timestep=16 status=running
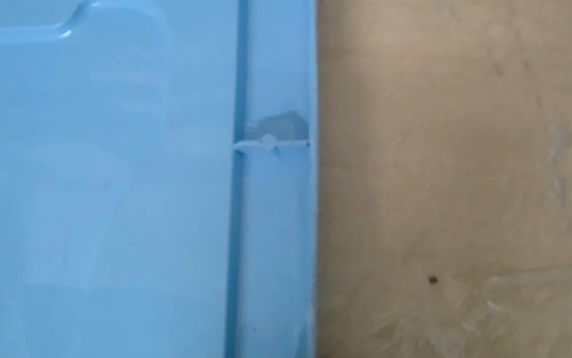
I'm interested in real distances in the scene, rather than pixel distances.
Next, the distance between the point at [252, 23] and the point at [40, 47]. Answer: Best guess: 68 millimetres.
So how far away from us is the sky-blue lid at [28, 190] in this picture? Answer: Roughly 119 millimetres from the viewpoint.
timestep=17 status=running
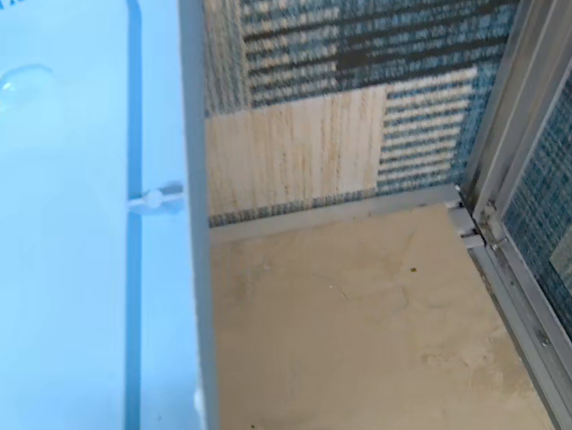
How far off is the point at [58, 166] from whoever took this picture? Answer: Somewhere near 136 millimetres.
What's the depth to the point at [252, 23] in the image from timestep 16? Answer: That's 115 millimetres.
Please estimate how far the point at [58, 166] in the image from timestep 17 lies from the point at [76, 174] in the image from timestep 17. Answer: Around 8 millimetres.
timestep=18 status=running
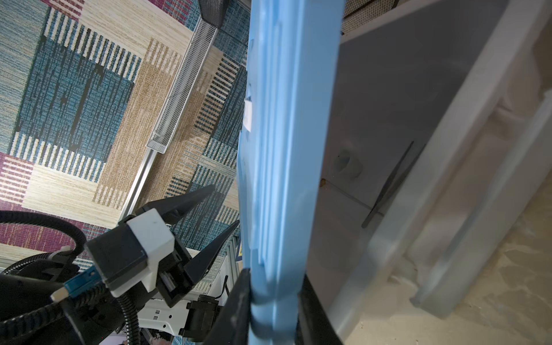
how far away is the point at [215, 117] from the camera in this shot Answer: Looks like 681 millimetres.
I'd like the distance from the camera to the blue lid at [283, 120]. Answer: The depth is 56 millimetres.
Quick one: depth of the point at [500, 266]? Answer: That's 175 millimetres.
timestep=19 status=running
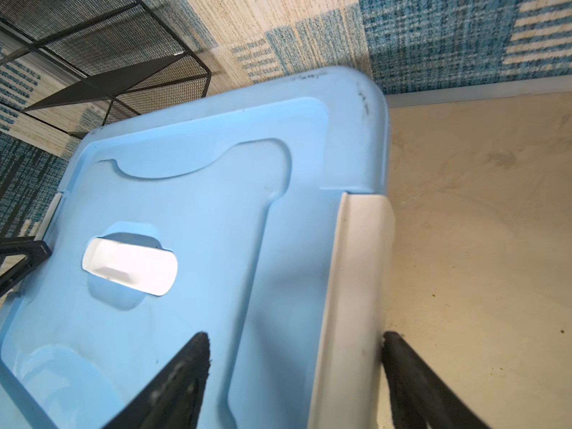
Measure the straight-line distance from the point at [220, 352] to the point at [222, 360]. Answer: roughly 3 millimetres
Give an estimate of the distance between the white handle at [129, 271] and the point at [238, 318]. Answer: That's roughly 92 millimetres.
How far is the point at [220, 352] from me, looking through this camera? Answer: The camera is 110 millimetres from the point at [220, 352].
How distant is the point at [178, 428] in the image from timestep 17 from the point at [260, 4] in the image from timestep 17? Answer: Approximately 289 millimetres.
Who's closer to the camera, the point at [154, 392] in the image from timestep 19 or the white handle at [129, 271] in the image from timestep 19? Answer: The nearer one is the point at [154, 392] in the image from timestep 19.
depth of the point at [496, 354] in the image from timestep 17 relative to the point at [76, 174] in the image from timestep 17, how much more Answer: It's 241 millimetres deeper.
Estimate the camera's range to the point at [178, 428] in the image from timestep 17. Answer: It's about 108 millimetres away.
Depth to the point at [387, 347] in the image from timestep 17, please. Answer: About 378 millimetres.
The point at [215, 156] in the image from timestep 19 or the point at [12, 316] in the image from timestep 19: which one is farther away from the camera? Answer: Farther: the point at [12, 316] in the image from timestep 19
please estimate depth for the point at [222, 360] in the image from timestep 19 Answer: Maybe 109 millimetres.
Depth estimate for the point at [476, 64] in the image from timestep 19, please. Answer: About 267 millimetres.
